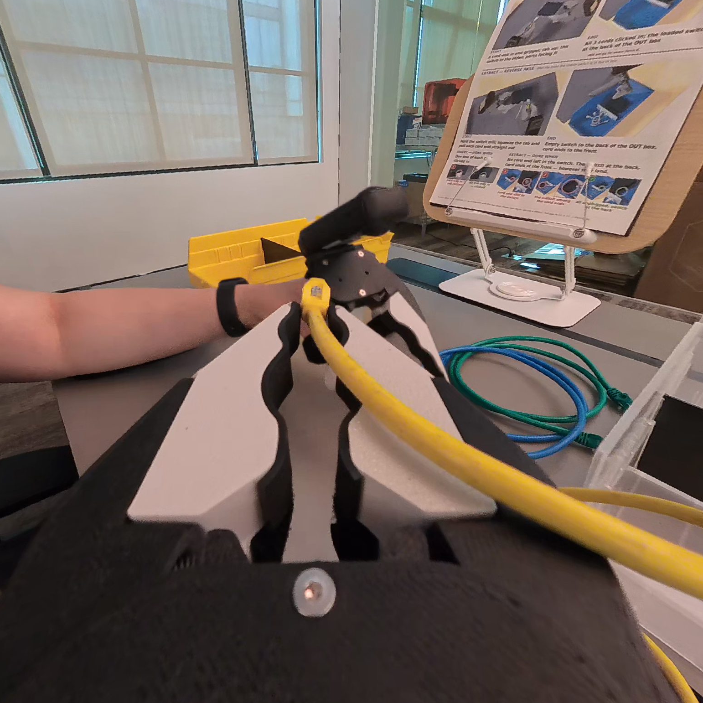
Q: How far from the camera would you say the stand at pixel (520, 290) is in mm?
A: 663
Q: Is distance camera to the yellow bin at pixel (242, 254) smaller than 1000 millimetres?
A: yes
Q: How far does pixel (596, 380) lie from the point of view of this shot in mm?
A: 434
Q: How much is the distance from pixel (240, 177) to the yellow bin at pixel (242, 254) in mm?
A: 2752
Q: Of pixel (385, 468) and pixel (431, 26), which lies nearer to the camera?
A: pixel (385, 468)
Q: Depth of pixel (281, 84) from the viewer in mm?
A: 2982
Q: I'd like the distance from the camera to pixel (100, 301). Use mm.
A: 394
